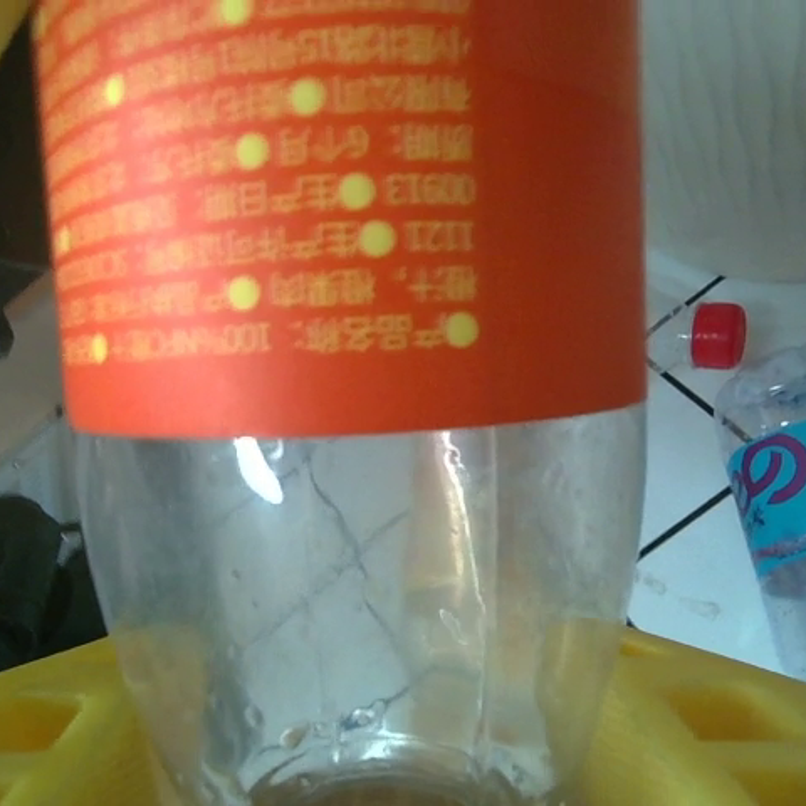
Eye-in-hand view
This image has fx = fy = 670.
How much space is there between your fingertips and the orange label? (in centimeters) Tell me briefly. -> About 7 centimeters from the orange label.
